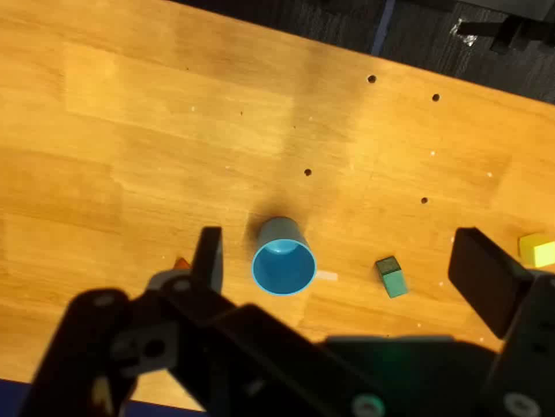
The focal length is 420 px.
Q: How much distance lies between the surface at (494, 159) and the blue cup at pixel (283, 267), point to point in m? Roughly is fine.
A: 0.30
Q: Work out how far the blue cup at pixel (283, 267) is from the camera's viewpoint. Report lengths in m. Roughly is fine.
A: 0.58
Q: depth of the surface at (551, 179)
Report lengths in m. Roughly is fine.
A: 0.56
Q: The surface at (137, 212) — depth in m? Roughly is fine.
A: 0.56
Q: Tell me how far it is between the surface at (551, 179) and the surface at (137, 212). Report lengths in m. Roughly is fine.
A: 0.54
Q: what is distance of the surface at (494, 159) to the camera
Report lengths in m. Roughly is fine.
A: 0.55
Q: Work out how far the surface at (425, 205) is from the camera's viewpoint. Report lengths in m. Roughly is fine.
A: 0.57
